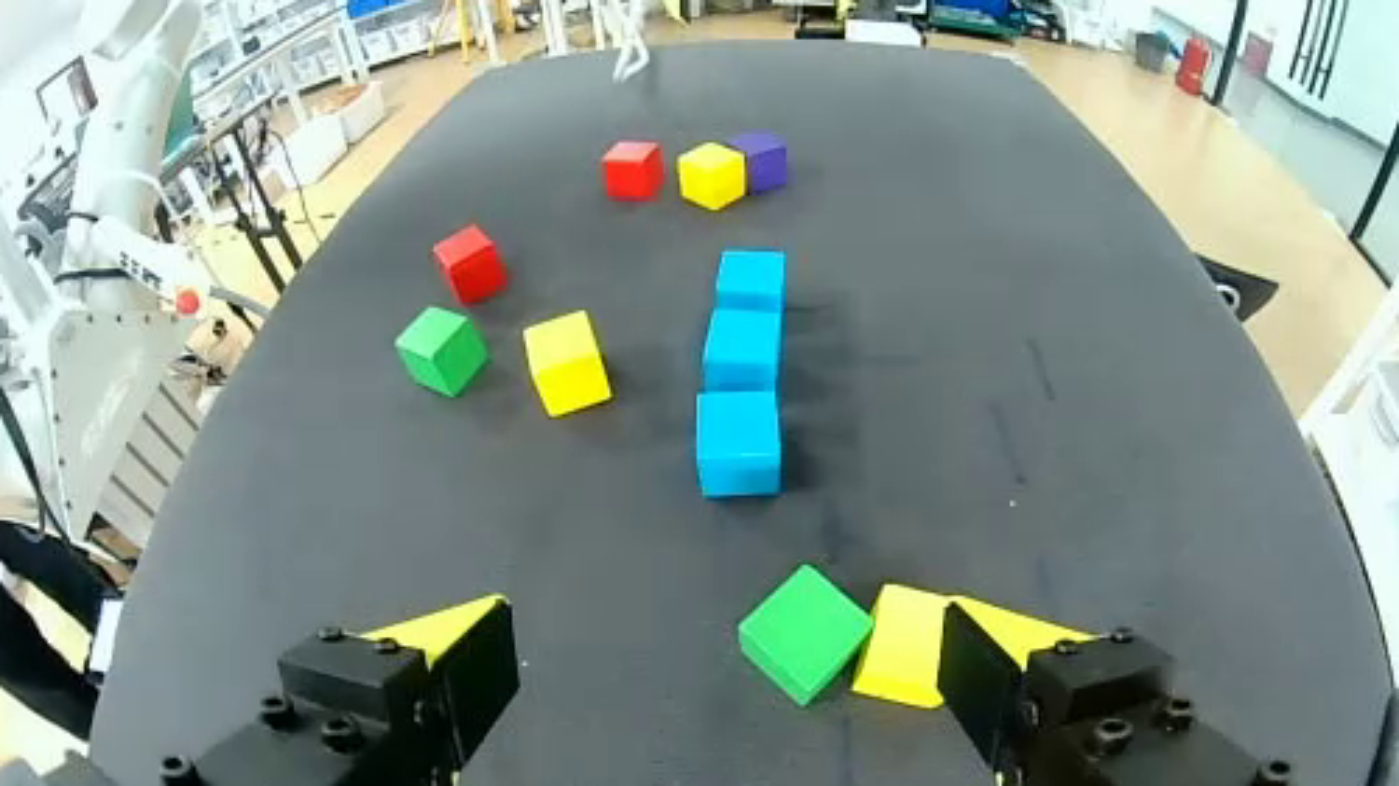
Q: Which way do you tap the blue cube at <740, 420>, left or right in this view, to open the gap between it and the red cube at <471, 264>?
A: right
Q: Before grasping, the arm should get the red cube at <471, 264> into the image centre. Should the camera yaw left or right?
A: left
Q: In image coordinates where y increases downward, which object has the smaller y value: the green cube at <801, 636> or the red cube at <471, 264>?
A: the red cube
Q: Along the camera's left-right direction, which way would the yellow cube at <566, 362> have to move to get closer to the green cube at <801, 636>: right or left?
A: right
